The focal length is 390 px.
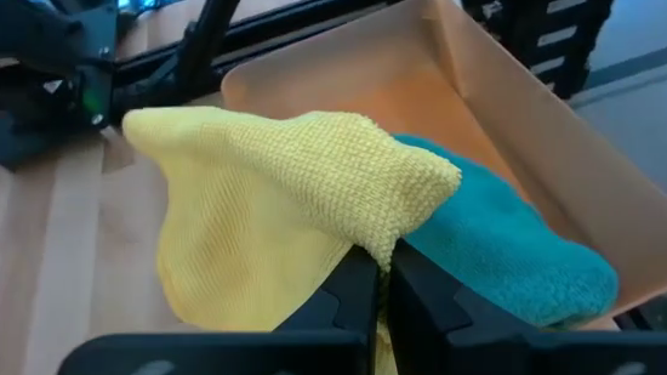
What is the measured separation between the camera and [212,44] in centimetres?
34.2

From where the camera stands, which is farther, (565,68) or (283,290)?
(565,68)

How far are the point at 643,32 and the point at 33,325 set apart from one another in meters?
1.953

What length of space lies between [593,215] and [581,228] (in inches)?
0.60

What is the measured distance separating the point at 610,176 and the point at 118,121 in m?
0.403

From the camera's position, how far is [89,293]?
0.960 ft

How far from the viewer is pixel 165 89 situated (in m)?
0.374

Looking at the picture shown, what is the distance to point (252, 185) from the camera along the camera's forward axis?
0.134 metres

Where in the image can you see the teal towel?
(519, 261)

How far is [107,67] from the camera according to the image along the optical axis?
15.48 inches

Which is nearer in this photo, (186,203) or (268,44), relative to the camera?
(186,203)

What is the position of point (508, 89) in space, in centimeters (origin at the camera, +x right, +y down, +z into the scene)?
(12.3, -6.9, 27.3)

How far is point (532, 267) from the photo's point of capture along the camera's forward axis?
0.168 metres

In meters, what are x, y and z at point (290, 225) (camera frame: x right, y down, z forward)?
(-0.014, 0.012, 0.127)

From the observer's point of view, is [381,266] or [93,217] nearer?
[381,266]

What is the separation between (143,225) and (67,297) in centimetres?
7.3

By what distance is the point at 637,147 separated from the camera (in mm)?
1190

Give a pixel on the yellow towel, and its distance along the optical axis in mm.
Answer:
[388,233], 97 mm

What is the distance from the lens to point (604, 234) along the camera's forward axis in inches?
8.94
